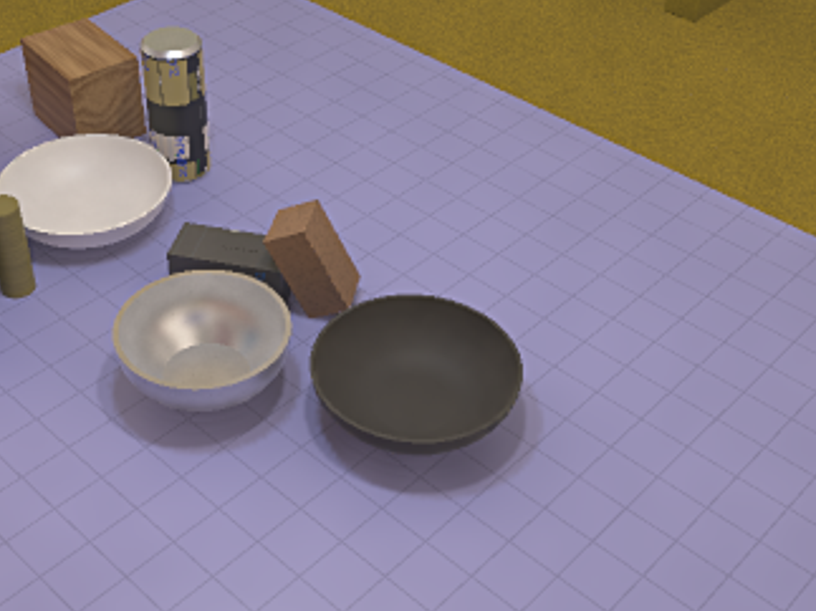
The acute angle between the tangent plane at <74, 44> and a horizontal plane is 0°.
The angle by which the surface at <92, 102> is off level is 90°.
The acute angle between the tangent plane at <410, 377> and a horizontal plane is 1°.
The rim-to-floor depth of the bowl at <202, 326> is 1.9 inches.
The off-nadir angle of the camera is 49°.
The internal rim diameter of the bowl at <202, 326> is 4.7 inches.
